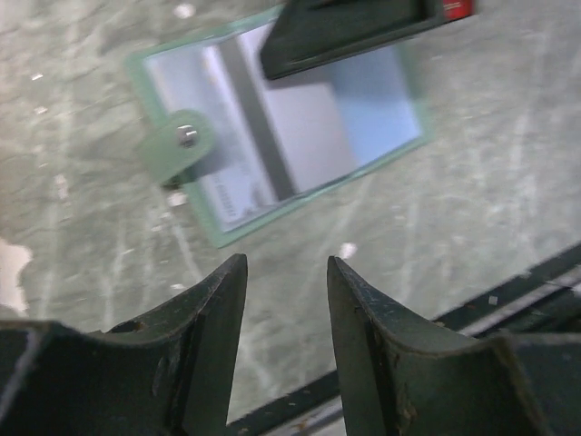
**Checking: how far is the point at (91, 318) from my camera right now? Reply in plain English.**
Around 17.6 cm.

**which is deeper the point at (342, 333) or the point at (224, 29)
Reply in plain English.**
The point at (224, 29) sits farther back.

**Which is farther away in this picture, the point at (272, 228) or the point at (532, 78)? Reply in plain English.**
The point at (532, 78) is the farther one.

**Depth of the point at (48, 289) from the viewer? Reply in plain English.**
16.9 cm or so.

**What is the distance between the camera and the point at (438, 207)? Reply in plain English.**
Estimated at 24.5 cm.

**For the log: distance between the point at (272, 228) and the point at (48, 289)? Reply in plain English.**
It's about 11.5 cm.

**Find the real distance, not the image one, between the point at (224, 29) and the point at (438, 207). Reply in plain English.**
I'd say 17.5 cm.

